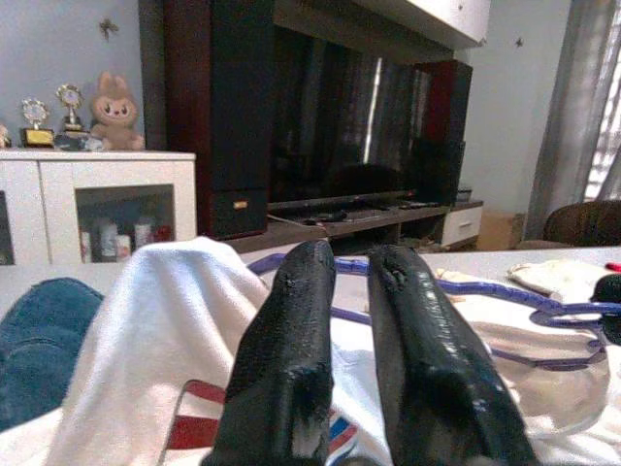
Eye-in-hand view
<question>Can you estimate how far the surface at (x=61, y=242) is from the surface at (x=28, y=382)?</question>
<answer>Straight line: 29.8 inches.</answer>
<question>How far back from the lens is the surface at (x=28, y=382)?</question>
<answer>10.4 inches or so.</answer>
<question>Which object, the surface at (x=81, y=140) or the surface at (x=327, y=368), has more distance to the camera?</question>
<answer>That would be the surface at (x=81, y=140).</answer>
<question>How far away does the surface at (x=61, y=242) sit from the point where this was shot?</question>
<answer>Roughly 35.8 inches from the viewpoint.</answer>
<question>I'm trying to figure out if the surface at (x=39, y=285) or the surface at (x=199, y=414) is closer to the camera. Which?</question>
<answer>That's the surface at (x=199, y=414).</answer>
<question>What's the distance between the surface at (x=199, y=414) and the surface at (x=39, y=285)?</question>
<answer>roughly 12.3 inches</answer>
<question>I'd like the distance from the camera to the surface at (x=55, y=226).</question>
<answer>Approximately 35.2 inches.</answer>
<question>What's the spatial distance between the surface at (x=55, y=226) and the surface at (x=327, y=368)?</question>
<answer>Roughly 40.2 inches.</answer>
